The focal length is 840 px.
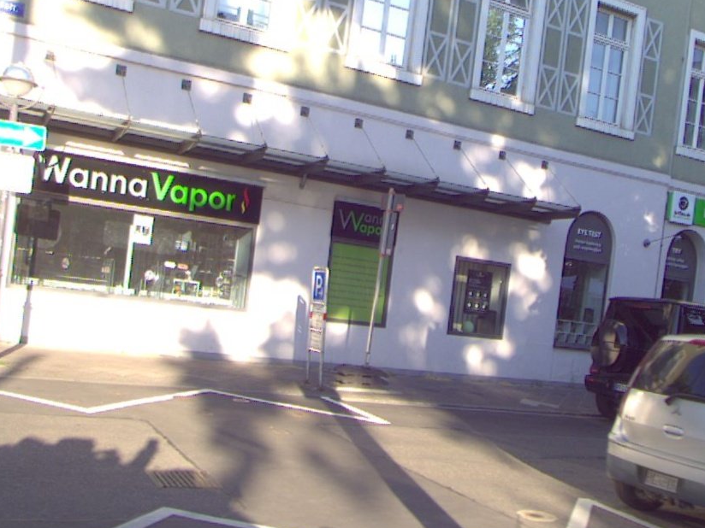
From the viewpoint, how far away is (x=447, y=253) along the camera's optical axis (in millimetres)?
15954

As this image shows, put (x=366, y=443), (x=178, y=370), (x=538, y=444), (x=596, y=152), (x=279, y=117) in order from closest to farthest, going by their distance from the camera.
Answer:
1. (x=366, y=443)
2. (x=538, y=444)
3. (x=178, y=370)
4. (x=279, y=117)
5. (x=596, y=152)

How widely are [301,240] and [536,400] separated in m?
4.87

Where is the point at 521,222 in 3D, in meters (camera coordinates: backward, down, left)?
(-16.64, -0.78, -3.32)

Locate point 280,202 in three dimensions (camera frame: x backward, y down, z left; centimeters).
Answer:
(-1443, -101, 123)

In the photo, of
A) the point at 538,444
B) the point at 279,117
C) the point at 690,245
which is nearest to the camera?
the point at 538,444

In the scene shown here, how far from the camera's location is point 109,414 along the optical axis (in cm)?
865

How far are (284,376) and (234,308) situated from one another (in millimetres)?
1748

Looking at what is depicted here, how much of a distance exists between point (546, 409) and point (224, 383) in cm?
541

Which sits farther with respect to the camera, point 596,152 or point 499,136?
point 596,152

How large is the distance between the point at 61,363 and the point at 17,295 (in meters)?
1.82

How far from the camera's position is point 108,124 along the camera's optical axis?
13085mm

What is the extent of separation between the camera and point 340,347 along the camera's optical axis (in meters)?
15.0

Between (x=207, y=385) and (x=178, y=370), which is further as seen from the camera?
(x=178, y=370)

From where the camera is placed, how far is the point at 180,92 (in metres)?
13.7

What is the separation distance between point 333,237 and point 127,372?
4.71 metres

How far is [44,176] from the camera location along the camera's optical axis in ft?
41.7

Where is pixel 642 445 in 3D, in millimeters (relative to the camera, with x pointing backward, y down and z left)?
(-6643, 1385, -2293)

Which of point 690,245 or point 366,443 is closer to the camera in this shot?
point 366,443

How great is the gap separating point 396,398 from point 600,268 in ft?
24.8

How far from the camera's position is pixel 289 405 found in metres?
10.6

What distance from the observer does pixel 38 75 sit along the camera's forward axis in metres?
12.7

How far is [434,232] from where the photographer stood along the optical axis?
15802 millimetres
